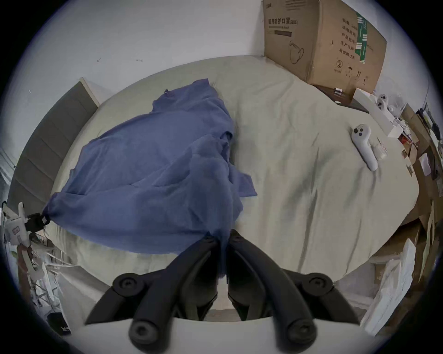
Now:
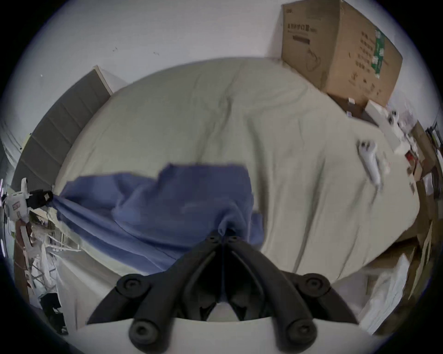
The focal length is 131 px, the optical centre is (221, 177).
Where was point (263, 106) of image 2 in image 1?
[249, 101]
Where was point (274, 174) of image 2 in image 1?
[267, 168]
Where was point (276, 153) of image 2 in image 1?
[267, 146]
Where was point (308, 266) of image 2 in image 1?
[313, 262]
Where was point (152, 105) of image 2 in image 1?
[137, 110]
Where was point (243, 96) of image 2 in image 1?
[228, 93]
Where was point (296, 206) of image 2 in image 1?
[294, 199]
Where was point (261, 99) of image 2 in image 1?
[247, 94]
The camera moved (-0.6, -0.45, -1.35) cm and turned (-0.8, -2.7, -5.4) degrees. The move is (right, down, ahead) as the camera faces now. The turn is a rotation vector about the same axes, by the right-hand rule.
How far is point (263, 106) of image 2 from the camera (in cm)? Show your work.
Match in image 1: (249, 101)
Lens distortion: too large to triangulate
Depth ≈ 30.6 cm
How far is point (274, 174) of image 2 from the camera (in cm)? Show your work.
Match in image 1: (267, 168)
Lens distortion: small
With the camera's turn undone = (267, 168) rotated by (0.8, 2.7, 5.4) degrees = (275, 171)
Disparity in y = 171 - 174 = -3 px, too small to triangulate
Depth ≈ 21.1 cm
